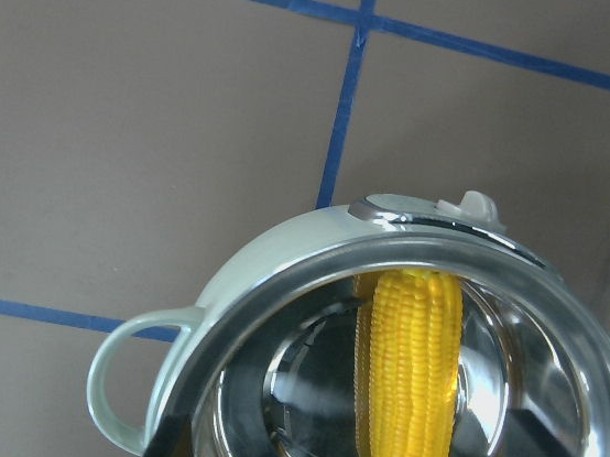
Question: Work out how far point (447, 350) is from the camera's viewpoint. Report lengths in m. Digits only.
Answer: 0.279

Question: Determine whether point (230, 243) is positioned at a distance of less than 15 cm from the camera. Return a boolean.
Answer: false

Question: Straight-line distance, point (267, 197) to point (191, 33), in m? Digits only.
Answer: 0.118

